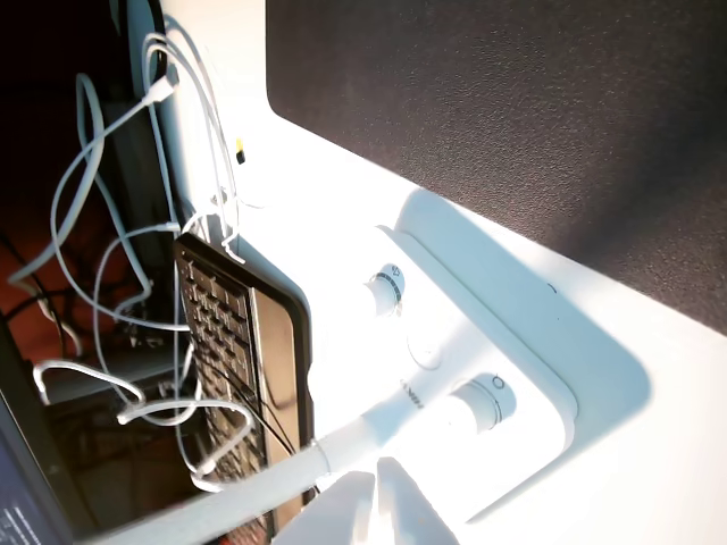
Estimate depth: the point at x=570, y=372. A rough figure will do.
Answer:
11 centimetres
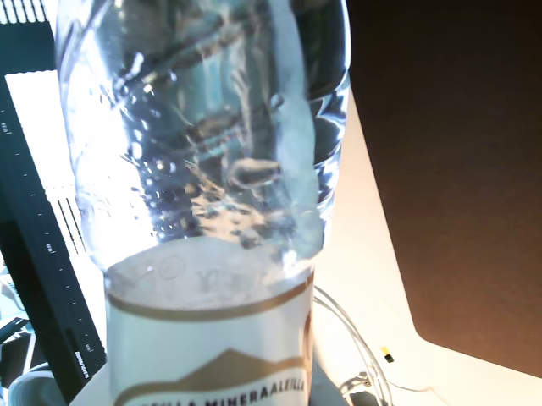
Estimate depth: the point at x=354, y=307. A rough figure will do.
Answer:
31 centimetres
